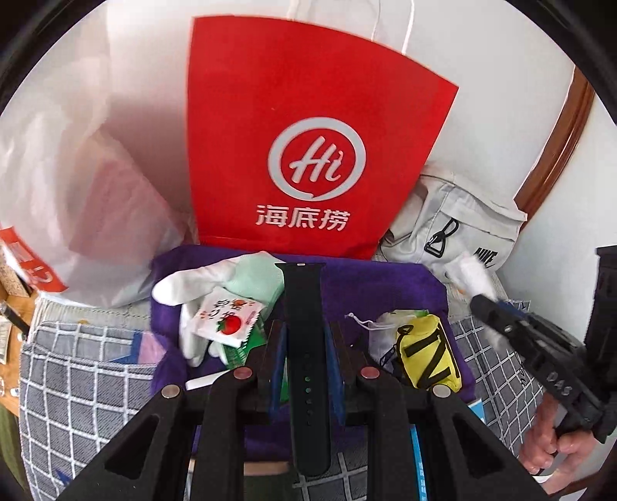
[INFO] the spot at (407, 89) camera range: 14 centimeters
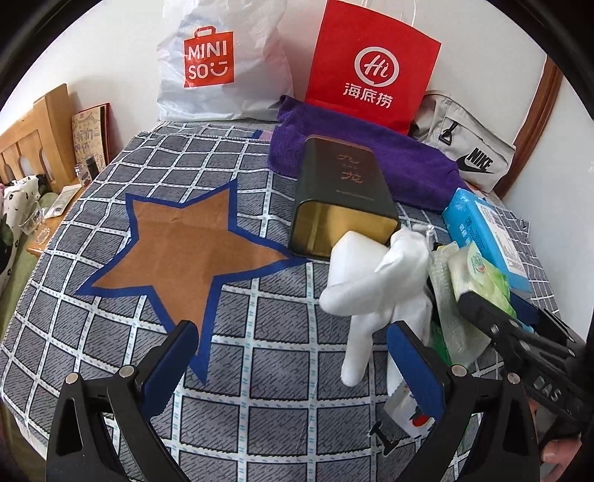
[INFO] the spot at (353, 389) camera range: 13 centimeters
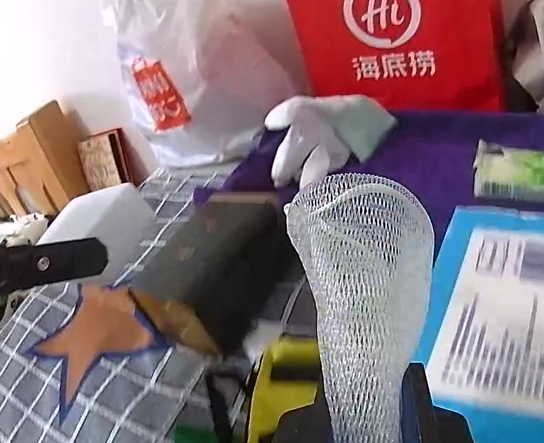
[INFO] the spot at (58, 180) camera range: 97 centimeters
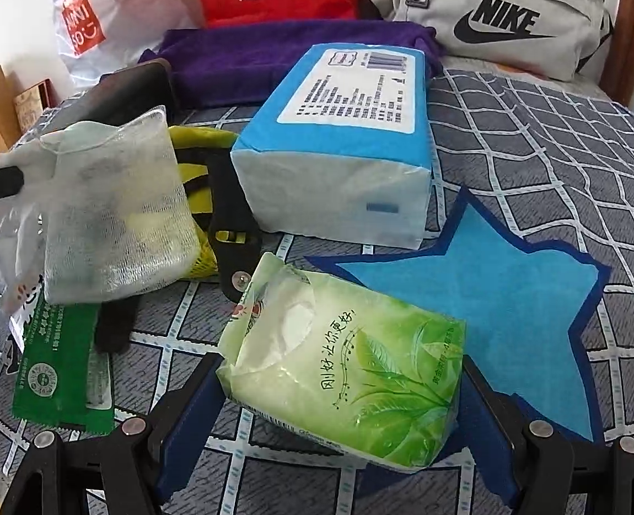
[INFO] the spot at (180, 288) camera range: 16 centimeters
